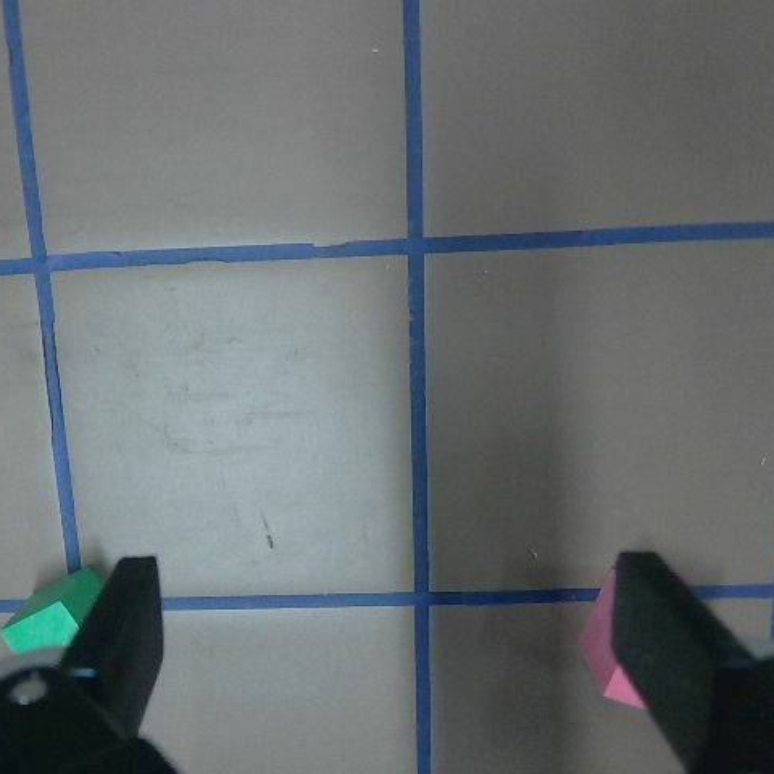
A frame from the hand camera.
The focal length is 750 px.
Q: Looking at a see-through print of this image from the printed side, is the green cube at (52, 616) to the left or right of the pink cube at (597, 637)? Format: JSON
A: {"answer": "left"}
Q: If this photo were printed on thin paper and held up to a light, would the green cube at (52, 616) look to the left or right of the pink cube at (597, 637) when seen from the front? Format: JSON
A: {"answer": "left"}
